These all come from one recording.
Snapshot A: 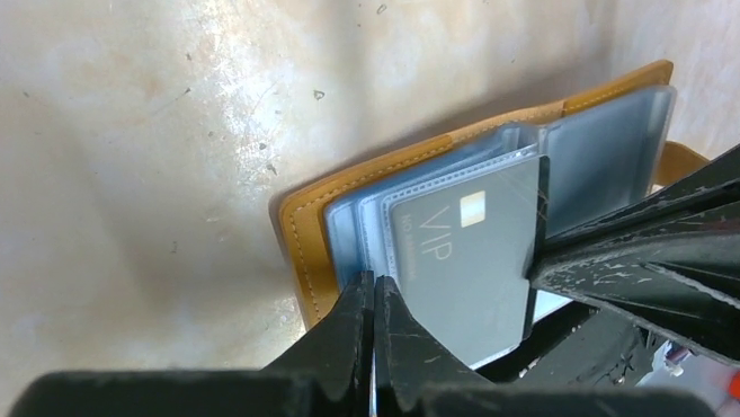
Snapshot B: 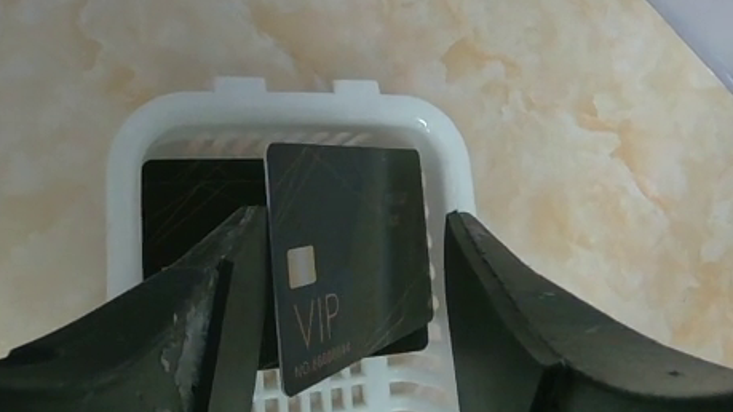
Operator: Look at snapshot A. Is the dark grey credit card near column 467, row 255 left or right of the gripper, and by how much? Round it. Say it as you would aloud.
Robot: right three centimetres
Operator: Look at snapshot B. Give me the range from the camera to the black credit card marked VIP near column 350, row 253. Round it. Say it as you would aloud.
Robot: nineteen centimetres
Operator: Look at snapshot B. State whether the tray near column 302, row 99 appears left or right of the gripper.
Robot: left
